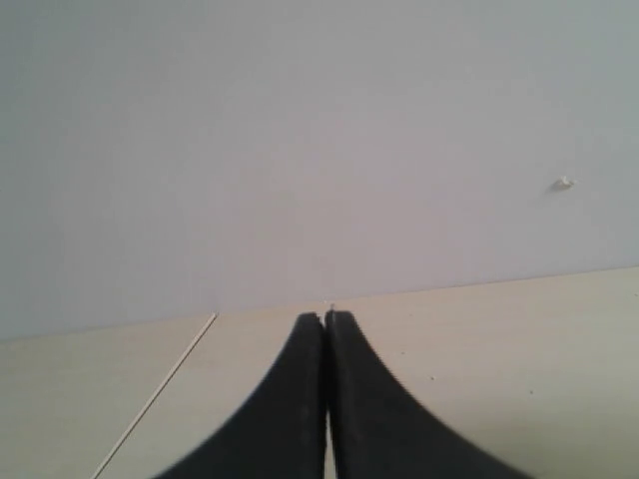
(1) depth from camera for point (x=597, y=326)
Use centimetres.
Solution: 53.8 centimetres
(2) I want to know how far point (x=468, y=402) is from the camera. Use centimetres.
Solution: 46.8 centimetres
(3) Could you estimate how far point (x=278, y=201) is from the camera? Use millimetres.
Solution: 678 millimetres
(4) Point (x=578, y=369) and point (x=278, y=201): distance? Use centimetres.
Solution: 40.3 centimetres
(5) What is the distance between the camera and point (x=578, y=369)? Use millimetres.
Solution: 480 millimetres
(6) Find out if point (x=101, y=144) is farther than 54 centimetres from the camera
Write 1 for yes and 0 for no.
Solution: 1
